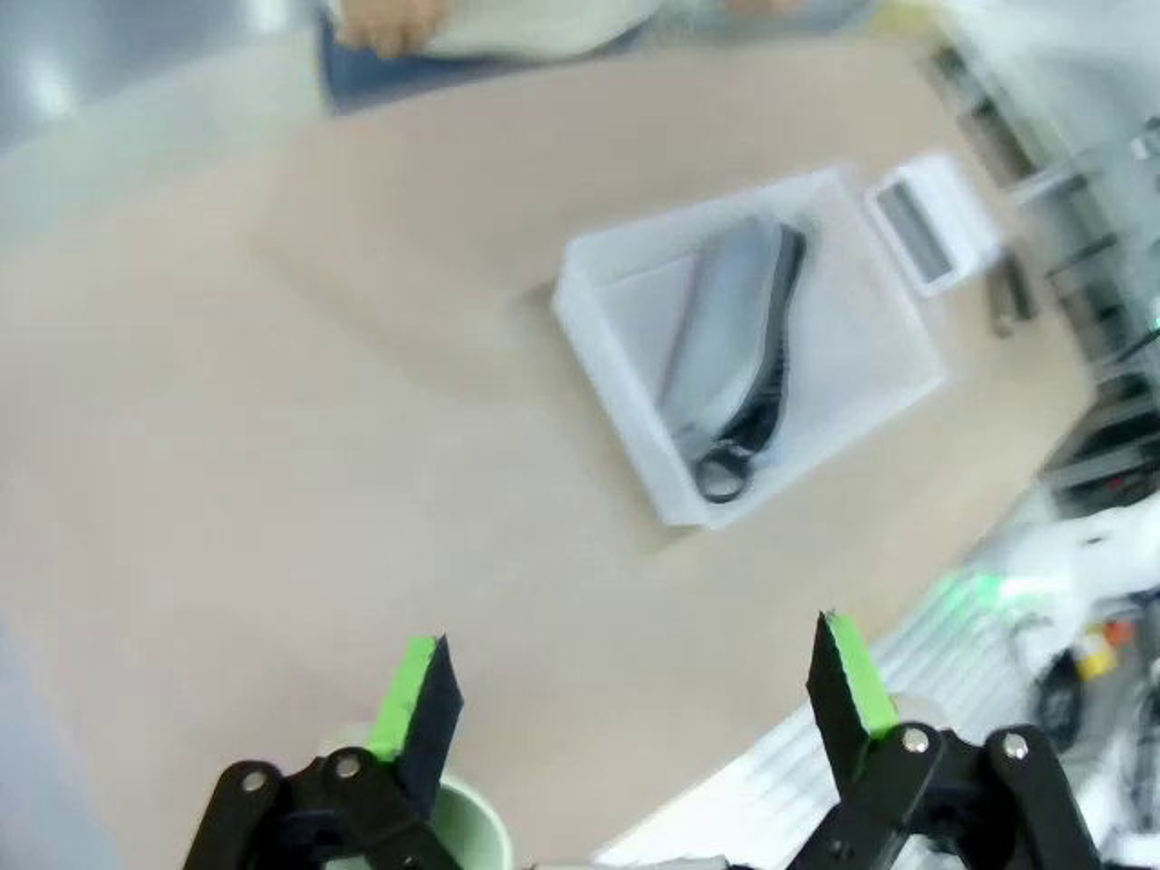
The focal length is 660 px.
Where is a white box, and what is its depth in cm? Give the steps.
Pixel: (863, 357)
Opposite edges: (686, 209), (814, 464)
Span in pixels = √((814 - 686)² + (464 - 209)²) = 285 px
True span ≈ 21.1 cm
Distance = focal length · true span / span in pixels = 660 · 21.1 / 285 = 48.9 cm
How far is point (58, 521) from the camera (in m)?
0.343
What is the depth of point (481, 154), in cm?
50.6
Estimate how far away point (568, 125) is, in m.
0.540
